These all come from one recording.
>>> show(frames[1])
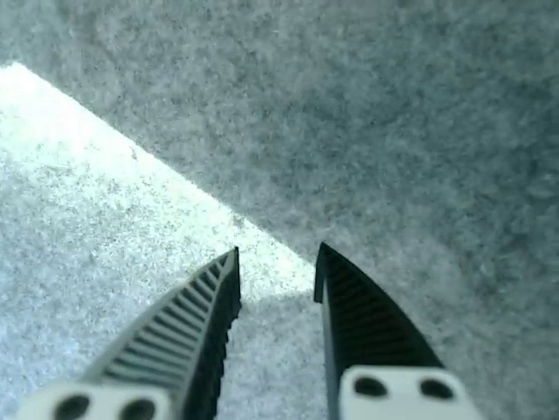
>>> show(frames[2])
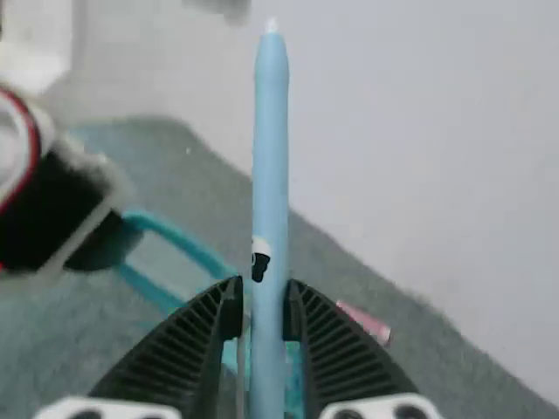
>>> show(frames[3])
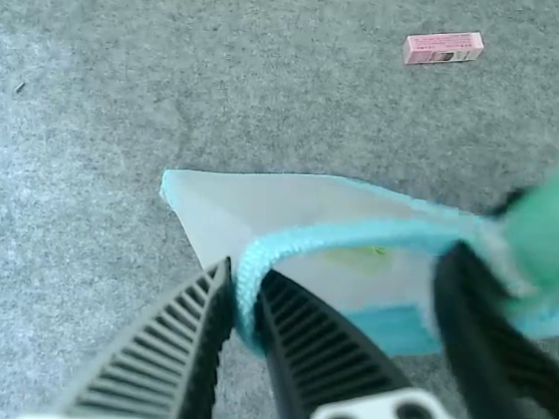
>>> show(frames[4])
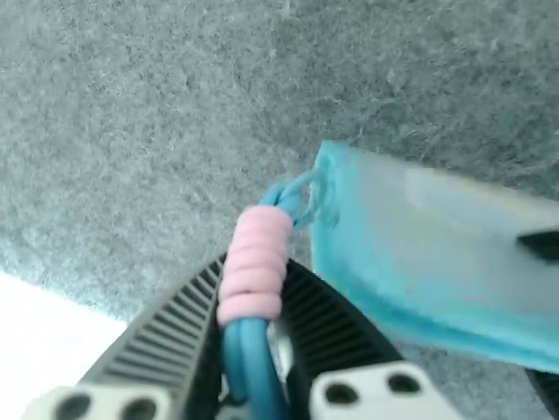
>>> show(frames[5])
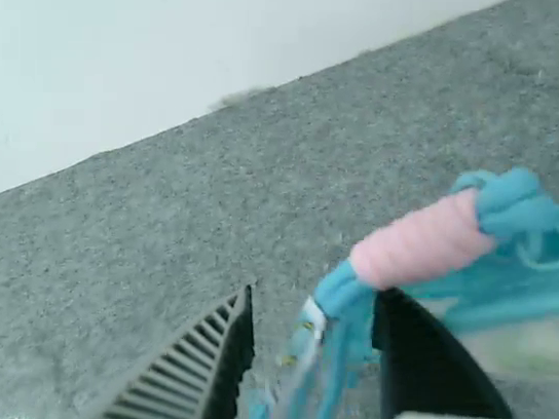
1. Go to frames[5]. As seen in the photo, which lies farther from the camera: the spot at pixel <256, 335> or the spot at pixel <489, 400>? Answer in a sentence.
Between the spot at pixel <489, 400> and the spot at pixel <256, 335>, the one that lies farther from the camera is the spot at pixel <256, 335>.
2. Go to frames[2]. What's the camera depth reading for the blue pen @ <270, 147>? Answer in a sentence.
Relative to the camera, the blue pen @ <270, 147> sits at a depth of 0.128m.
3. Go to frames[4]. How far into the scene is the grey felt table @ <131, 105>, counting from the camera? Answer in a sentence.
In camera coordinates, the grey felt table @ <131, 105> has a depth of 0.251m.
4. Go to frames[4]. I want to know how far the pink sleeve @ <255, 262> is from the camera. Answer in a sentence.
The pink sleeve @ <255, 262> has a depth from the camera of 0.105m.
